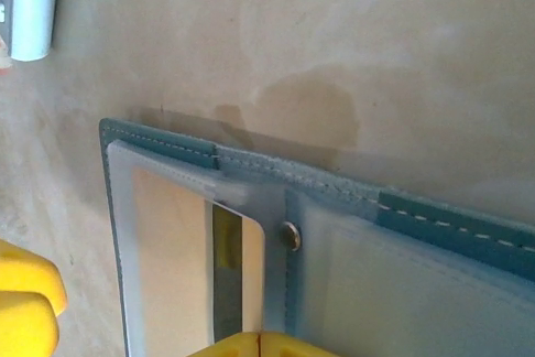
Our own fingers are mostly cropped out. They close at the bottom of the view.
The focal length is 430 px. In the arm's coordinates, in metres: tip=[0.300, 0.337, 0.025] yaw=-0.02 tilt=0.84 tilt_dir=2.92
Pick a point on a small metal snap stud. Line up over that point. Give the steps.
Small metal snap stud: at (290, 235)
Going straight down, the gripper lands at: (298, 330)
Offset right in the picture ≈ 0.002 m
Offset up in the picture ≈ 0.027 m
Picture right, in the arm's axes = (cos(yaw), sin(yaw)) = (cos(-0.02), sin(-0.02)) = (1.000, -0.020)
Picture up, in the arm's axes = (-sin(yaw), cos(yaw)) = (0.020, 1.000)
Move = offset right × picture right + offset up × picture up = 0.002 × (1.000, -0.020) + 0.027 × (0.020, 1.000) = (0.003, 0.027) m
Target = tip + move = (0.300, 0.337) + (0.003, 0.027) = (0.303, 0.364) m
Length of the move = √(0.003² + 0.027²) = 0.027 m
Lined up to begin with (within 0.02 m)? 0.027 ≥ 0.02, so no
